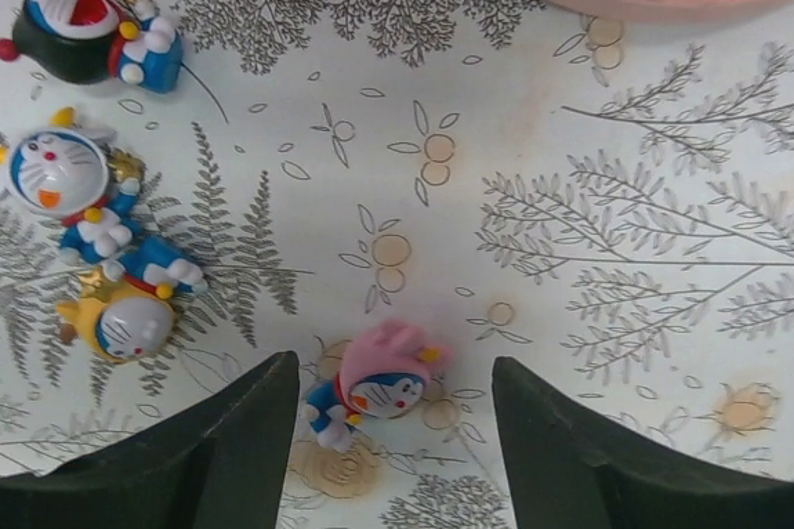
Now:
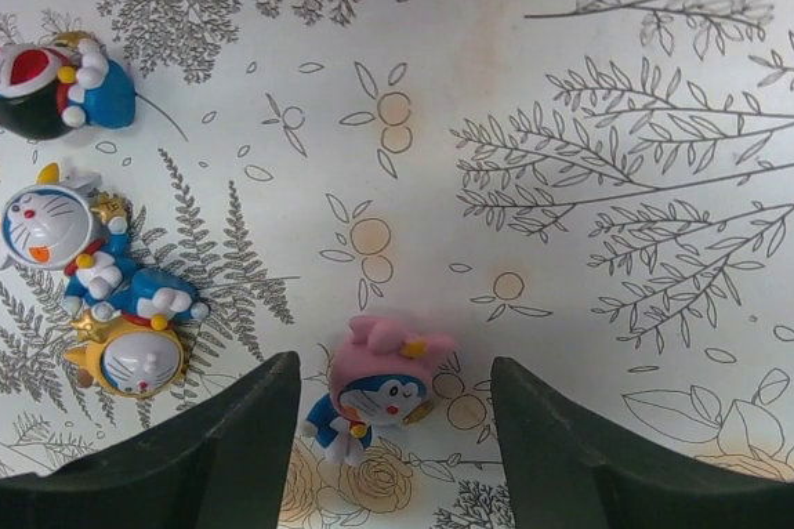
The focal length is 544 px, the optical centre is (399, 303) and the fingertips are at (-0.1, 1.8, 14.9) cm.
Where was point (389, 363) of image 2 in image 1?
[404, 363]
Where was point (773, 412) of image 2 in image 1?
[673, 439]
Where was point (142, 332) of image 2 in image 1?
[146, 298]
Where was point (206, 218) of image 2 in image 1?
[228, 200]
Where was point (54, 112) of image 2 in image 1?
[102, 62]
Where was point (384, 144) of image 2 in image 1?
[423, 175]
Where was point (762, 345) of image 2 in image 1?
[675, 389]
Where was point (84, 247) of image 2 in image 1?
[95, 201]
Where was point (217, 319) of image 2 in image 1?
[214, 297]
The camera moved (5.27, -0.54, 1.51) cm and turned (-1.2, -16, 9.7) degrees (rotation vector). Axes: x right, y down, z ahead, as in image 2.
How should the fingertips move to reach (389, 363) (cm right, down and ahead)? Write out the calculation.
Match in image 1: (404, 363)
Lens distortion: small
With the camera's turn undone = (404, 363) rotated by (1.2, 16, -9.7) degrees = (569, 339)
Parallax in x = 569 − 389 = 180 px
Pixels from centre = 569 − 399 = 170 px
Depth = (focal length × move right − pixels from centre × move ahead) / parallax = (544 × 5.27 − 170 × 1.51) / 180 = (2866.88 − 256.7) / 180 = 2610.18 / 180 = 14.5 cm
Right of the camera = (x − centre x) × depth / focal length = (389 − 399) × 14.5 / 544 = -0.3 cm
Down from the camera = (y − centre y) × depth / focal length = (363 − 303) × 14.5 / 544 = 1.6 cm
From the fingertips = (right, down, depth) − fingertips = (-0.3, 1.6, 14.5) − (-0.1, 1.8, 14.9) = (-0.2, -0.2, -0.4) cm
Between the fingers? yes
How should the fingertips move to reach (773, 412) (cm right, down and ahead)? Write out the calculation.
Match in image 1: (673, 439)
Lens distortion: small
With the camera's turn undone = (673, 439) rotated by (1.2, 16, -9.7) degrees = (923, 383)
Parallax in x = 923 − 773 = 150 px
Pixels from centre = 923 − 399 = 524 px
Depth = (focal length × move right − pixels from centre × move ahead) / parallax = (544 × 5.27 − 524 × 1.51) / 150 = (2866.88 − 791.24) / 150 = 2075.64 / 150 = 13.8 cm
Right of the camera = (x − centre x) × depth / focal length = (773 − 399) × 13.8 / 544 = 9.5 cm
Down from the camera = (y − centre y) × depth / focal length = (412 − 303) × 13.8 / 544 = 2.8 cm
From the fingertips = (right, down, depth) − fingertips = (9.5, 2.8, 13.8) − (-0.1, 1.8, 14.9) = (9.6, 1.0, -1.1) cm
Between the fingers? no
